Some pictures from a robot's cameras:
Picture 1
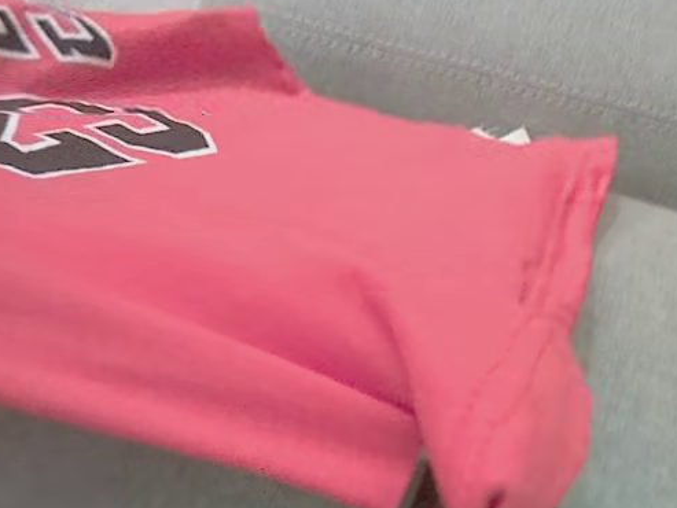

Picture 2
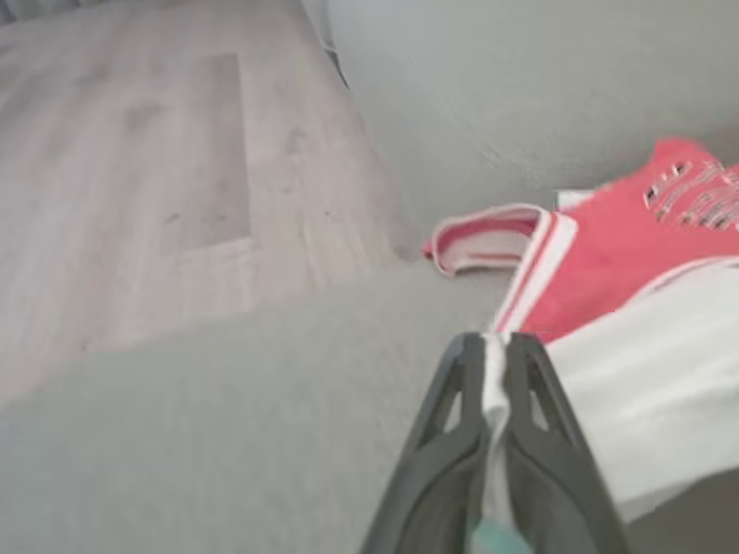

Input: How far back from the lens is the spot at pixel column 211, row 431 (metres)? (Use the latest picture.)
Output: 0.286 m
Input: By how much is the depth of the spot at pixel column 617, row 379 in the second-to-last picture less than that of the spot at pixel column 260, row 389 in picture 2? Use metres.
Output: 0.111 m
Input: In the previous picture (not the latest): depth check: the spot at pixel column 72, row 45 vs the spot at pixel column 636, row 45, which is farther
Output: The spot at pixel column 636, row 45
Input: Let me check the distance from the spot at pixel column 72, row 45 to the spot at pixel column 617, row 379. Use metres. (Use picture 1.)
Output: 0.231 m
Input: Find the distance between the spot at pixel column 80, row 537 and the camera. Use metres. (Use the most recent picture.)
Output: 0.260 m
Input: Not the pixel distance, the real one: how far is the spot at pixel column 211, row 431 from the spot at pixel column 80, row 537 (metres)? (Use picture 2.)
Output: 0.062 m
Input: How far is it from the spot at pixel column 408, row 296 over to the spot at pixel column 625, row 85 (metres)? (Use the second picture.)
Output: 0.341 m
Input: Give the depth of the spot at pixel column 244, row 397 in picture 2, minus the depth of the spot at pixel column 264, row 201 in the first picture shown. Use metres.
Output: 0.103 m
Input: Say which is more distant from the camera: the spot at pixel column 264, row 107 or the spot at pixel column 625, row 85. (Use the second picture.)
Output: The spot at pixel column 264, row 107
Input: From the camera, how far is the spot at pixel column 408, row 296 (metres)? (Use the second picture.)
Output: 0.335 m
